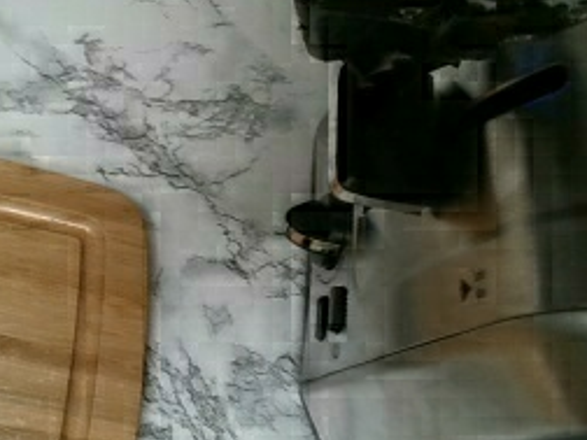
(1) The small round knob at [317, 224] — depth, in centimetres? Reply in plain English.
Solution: The depth is 25.6 cm.
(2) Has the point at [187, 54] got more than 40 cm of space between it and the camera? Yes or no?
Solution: No.
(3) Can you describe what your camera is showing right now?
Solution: A white marble-patterned surface with dark veins fills much of the view, with part of a wooden board at the left. On the right is a shiny metal appliance with a dark knob and small black buttons, and there are dark, hard-to-make-out shapes near the top.
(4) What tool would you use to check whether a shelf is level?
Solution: A spirit level
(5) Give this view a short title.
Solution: Kitchen counter with a metal appliance
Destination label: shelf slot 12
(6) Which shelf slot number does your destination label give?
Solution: 12
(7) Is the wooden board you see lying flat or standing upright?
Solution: Lying flat
